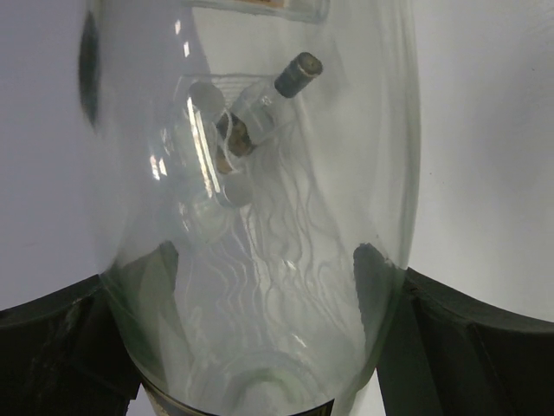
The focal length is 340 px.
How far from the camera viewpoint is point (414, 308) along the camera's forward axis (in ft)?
0.290

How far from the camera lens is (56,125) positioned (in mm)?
511

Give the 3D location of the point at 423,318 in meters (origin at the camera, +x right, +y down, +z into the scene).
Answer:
(0.036, 0.026, 0.083)

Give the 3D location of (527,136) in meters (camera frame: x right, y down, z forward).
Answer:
(0.173, -0.053, 0.233)

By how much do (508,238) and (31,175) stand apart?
0.588 metres

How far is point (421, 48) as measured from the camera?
28.3cm

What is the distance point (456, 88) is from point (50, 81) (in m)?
0.560

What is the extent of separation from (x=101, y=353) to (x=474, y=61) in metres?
0.294

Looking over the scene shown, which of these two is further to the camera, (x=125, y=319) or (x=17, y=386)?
(x=125, y=319)

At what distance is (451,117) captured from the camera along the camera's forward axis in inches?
10.79

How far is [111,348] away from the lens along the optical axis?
0.097m

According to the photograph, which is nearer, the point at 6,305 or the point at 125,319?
the point at 125,319

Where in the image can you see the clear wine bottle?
[260,173]

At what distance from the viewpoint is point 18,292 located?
46.4cm

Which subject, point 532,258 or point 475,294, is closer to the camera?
point 532,258

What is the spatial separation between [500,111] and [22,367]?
0.295 meters

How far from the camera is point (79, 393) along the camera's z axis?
0.081 meters

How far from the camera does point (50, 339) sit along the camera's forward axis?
7.1 centimetres
